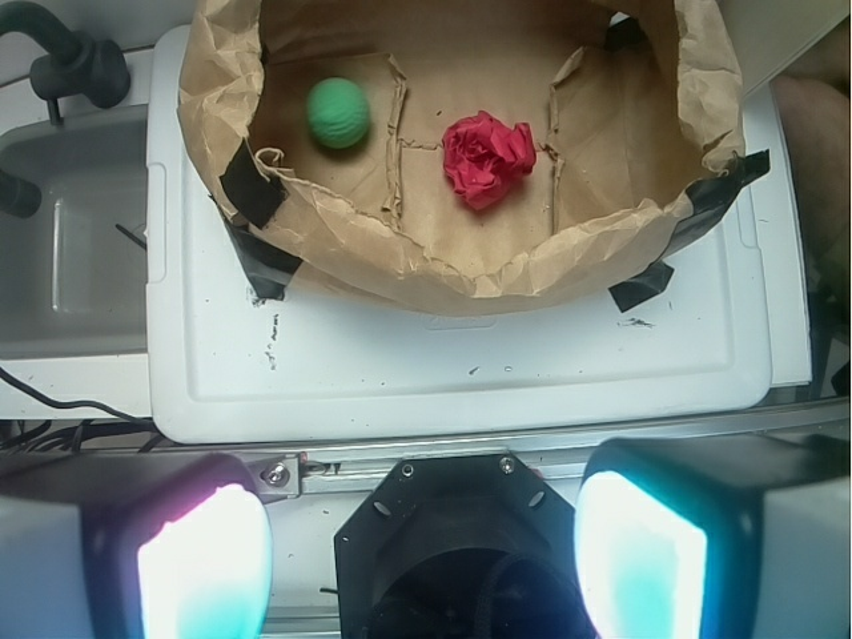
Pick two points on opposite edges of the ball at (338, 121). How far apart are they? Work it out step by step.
Real size ≈ 4.7 cm
Edge pixels: (338, 77), (338, 149)
Apparent size = 149 - 77 = 72 px
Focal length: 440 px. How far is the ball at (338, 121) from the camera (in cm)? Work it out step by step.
Depth = focal length * real size / apparent size = 440 * 4.7 / 72 = 28.7 cm
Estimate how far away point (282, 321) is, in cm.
29.9
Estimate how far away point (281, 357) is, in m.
0.298
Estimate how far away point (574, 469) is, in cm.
28.0
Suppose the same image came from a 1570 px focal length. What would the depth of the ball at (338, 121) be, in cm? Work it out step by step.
Depth = focal length * real size / apparent size = 1570 * 4.7 / 72 = 102.5 cm
